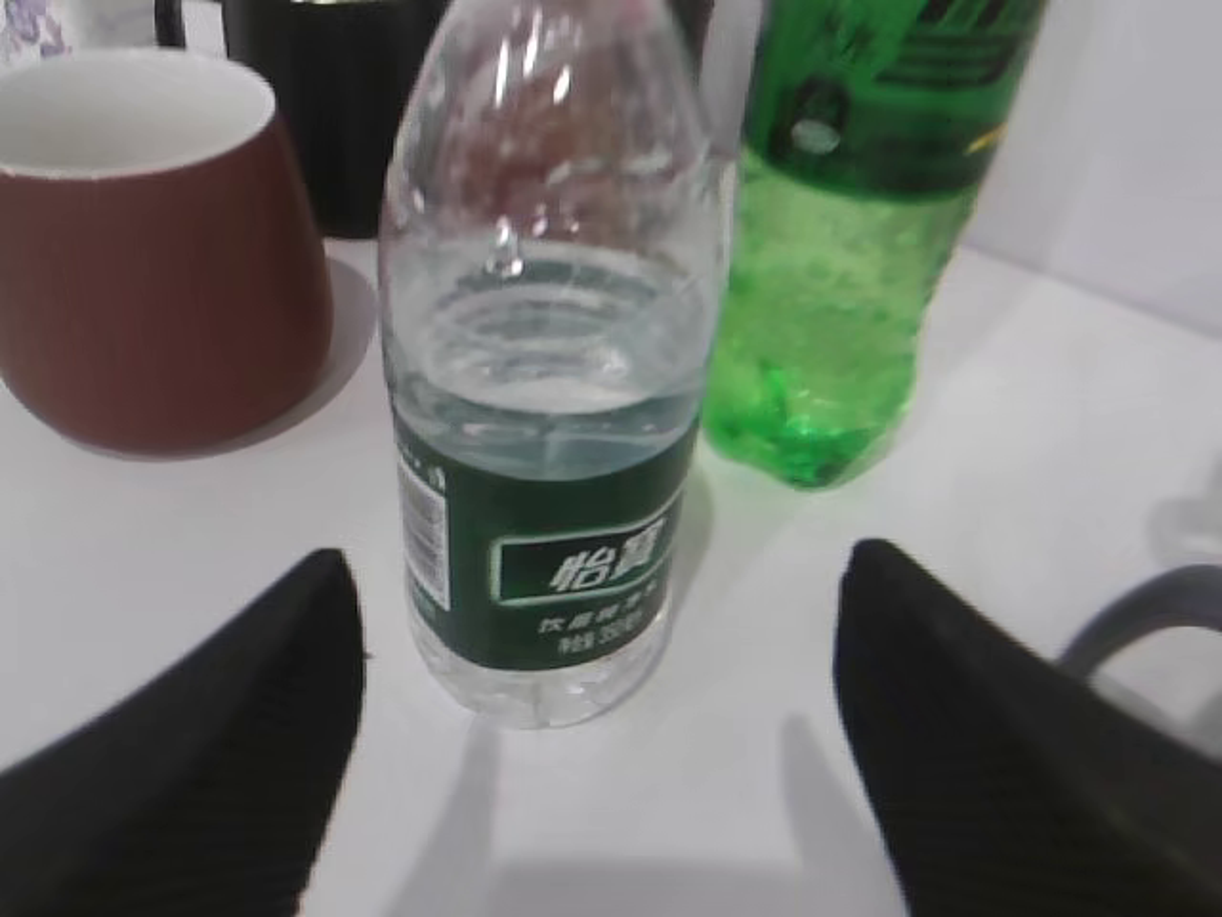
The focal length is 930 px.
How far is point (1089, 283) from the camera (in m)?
0.357
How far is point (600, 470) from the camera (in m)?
0.147
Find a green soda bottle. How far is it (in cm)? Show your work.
Position in the image: (860, 213)
Edge pixels: (740, 186), (951, 254)
Size in pixels = sqrt((951 - 740)^2 + (254 - 186)^2) = 222 px
Physical size ≈ 5.3 cm
Depth = focal length * physical size / size in pixels = 930 * 5.3 / 222 = 22.2 cm
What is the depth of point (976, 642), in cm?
9.3
